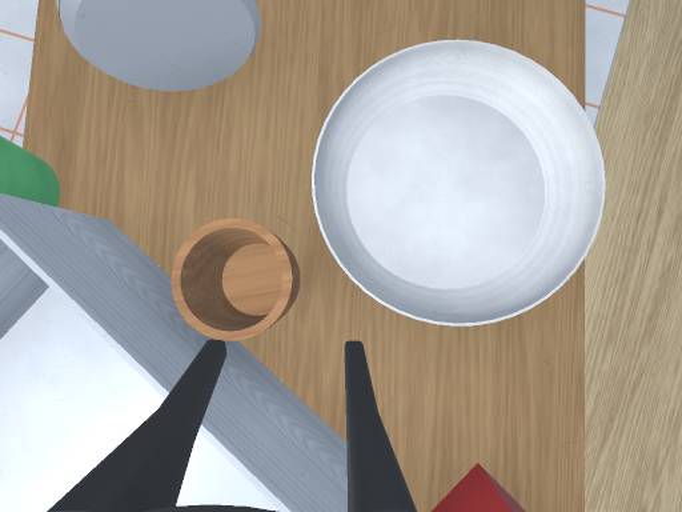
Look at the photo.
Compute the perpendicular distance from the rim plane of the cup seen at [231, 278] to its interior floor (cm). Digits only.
4.4
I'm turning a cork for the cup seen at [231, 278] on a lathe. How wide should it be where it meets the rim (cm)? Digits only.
4.5
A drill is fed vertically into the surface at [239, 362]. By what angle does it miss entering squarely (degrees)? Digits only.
90
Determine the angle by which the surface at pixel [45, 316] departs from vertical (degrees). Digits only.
90
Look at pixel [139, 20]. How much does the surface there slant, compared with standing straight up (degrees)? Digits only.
0
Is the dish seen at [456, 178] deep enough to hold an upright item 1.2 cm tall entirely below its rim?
Yes.
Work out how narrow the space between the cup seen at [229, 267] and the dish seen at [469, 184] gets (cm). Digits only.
1.8
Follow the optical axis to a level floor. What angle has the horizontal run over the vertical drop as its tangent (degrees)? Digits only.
4
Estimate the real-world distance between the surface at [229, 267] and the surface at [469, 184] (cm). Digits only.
14.3
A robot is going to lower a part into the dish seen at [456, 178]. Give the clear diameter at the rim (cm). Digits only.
14.3
